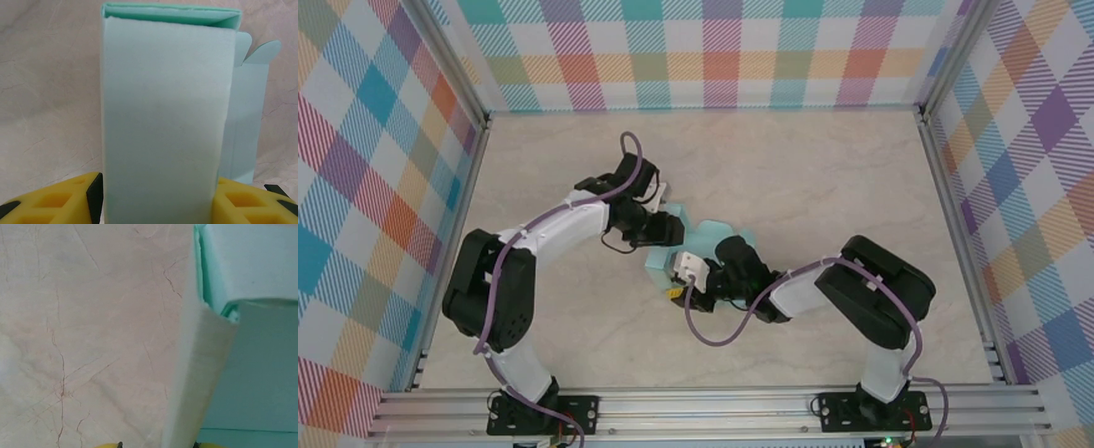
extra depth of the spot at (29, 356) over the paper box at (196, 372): 10.7 cm.
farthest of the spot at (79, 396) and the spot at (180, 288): The spot at (180, 288).
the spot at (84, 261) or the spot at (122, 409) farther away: The spot at (84, 261).
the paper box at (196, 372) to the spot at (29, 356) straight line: 13.4 cm.
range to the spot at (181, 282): 21.3 cm.
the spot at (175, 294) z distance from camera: 20.5 cm.
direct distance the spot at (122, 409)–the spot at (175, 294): 9.5 cm.
